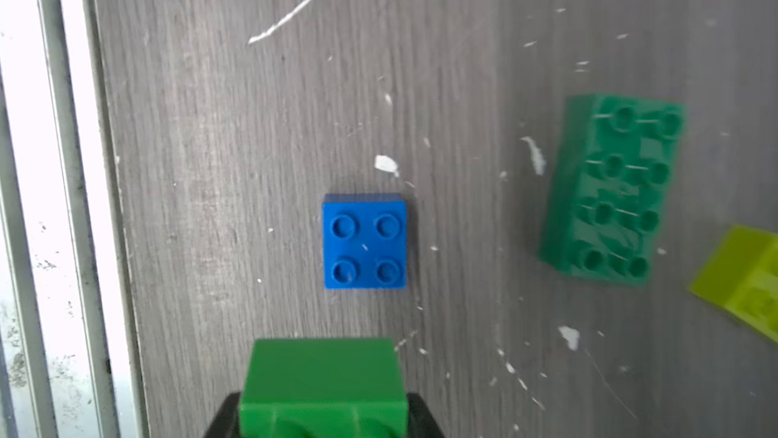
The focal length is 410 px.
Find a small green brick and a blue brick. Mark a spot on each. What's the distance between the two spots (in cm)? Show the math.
Small green brick: at (324, 375), depth ≈ 7.7 cm
Blue brick: at (365, 241), depth ≈ 15.3 cm
Difference in the image plane ≈ 1.9 cm
Depth difference = 15.3 - 7.7 = 7.6 cm
Straight-line distance = √(difference in the image plane² + depth difference²) = √(1.9² + 7.6²) = 7.8 cm
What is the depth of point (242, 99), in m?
0.17
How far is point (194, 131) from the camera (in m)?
0.17
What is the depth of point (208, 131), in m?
0.17
